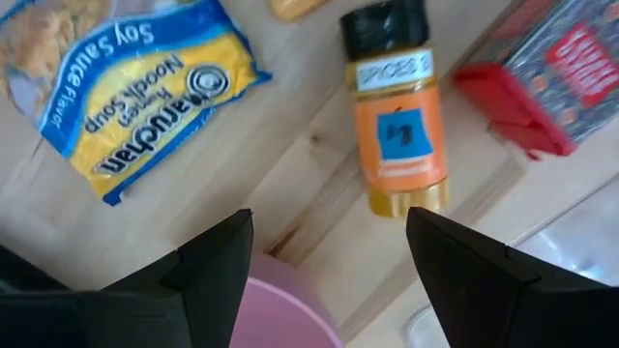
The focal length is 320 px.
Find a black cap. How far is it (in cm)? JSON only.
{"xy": [383, 27], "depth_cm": 14.7}
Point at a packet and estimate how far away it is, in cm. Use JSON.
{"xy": [123, 71], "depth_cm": 16.3}
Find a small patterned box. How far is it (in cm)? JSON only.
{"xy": [538, 77], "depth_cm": 14.7}
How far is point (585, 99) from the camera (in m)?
0.151
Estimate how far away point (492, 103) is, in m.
0.169
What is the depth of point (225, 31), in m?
0.163
